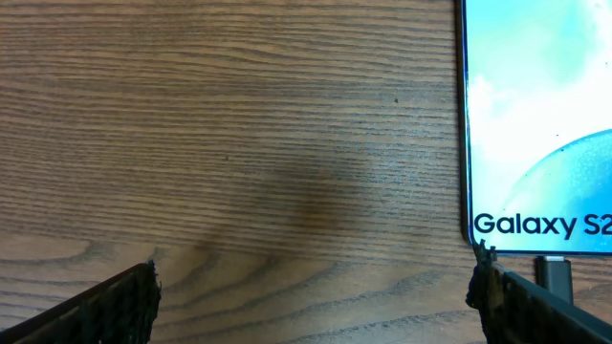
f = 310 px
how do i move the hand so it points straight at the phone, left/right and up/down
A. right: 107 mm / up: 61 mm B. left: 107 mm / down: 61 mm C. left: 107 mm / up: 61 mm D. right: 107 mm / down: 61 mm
A.
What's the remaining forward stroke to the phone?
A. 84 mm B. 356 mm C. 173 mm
A.
